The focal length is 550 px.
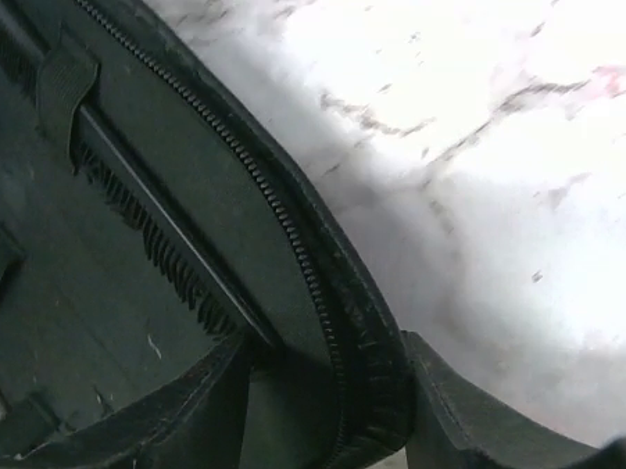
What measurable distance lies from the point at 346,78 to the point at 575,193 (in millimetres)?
68

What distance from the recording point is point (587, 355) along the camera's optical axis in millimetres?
135

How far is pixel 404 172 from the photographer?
15.0 centimetres

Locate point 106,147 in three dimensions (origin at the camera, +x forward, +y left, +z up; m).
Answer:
(0.160, 0.058, 0.024)

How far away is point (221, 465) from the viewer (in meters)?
0.110

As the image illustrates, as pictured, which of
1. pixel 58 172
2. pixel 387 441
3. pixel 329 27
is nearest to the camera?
pixel 387 441

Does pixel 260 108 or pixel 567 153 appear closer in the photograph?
pixel 567 153

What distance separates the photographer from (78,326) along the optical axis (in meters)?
0.184

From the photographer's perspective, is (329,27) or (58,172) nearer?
(329,27)

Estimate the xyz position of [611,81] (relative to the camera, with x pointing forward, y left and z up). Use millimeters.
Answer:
(129, -72, 37)

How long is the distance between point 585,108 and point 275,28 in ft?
0.286

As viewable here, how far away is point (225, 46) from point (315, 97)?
0.033m

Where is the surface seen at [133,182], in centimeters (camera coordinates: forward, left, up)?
(15.7, 5.0, 1.4)

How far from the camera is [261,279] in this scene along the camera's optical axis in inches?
5.48

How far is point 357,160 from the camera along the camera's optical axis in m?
0.155

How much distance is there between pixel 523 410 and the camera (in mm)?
143

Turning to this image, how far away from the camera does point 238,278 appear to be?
0.470 feet

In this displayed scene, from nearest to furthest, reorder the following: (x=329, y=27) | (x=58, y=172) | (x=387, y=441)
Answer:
1. (x=387, y=441)
2. (x=329, y=27)
3. (x=58, y=172)

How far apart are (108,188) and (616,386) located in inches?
5.93

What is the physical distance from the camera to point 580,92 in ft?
0.433

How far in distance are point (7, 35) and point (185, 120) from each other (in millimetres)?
72

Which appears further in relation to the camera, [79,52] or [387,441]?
[79,52]
